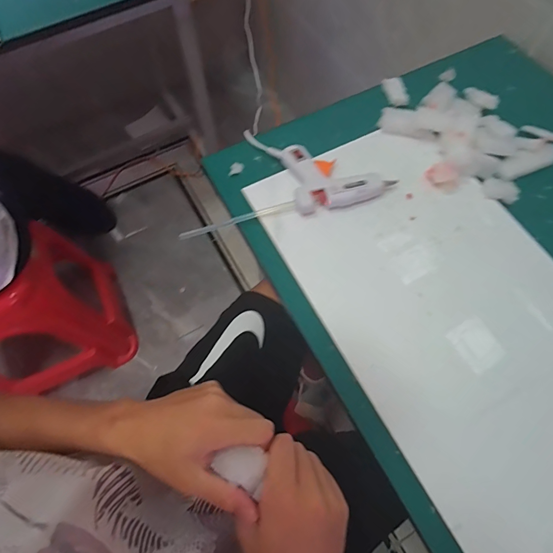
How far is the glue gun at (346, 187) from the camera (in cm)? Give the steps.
Opposite edges: (281, 151), (387, 189)
Actual span ≈ 15.6 cm
Span in the image = √((387 - 281)² + (189 - 151)²) = 113 px
Focal length ≈ 370 px
Distance from the camera = focal length × actual span / span in the image = 370 × 15.6 / 113 = 51.1 cm
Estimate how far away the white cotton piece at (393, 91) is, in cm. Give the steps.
Opposite edges: (389, 78), (402, 106)
Actual span ≈ 5.0 cm
Span in the image = √((402 - 389)² + (106 - 78)²) = 31 px
Distance from the camera = focal length × actual span / span in the image = 370 × 5.0 / 31 = 59.7 cm
